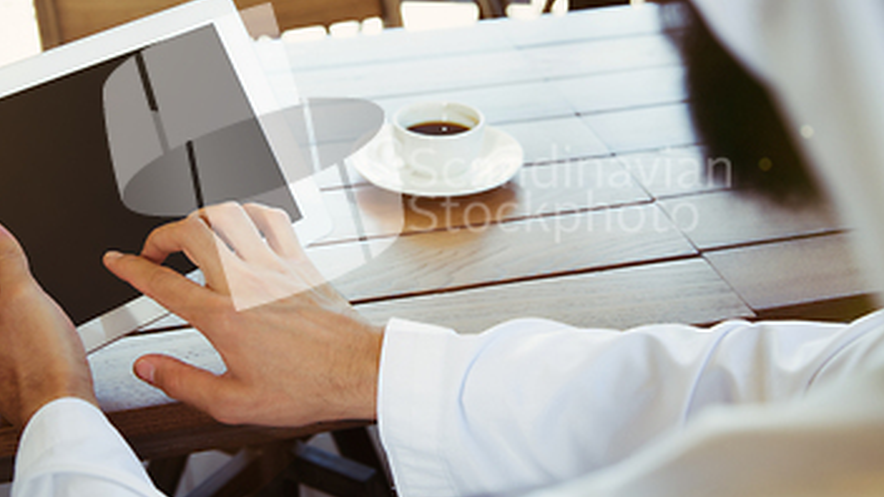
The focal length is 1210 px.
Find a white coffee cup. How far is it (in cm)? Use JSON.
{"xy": [438, 146], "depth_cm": 94.7}
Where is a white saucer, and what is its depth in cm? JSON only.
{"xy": [430, 187], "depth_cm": 95.8}
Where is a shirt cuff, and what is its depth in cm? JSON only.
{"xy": [420, 407], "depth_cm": 76.0}
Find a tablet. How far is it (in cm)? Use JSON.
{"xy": [111, 151], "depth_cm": 85.7}
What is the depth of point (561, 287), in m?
0.882
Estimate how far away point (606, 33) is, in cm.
124.8
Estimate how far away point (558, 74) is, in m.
1.170
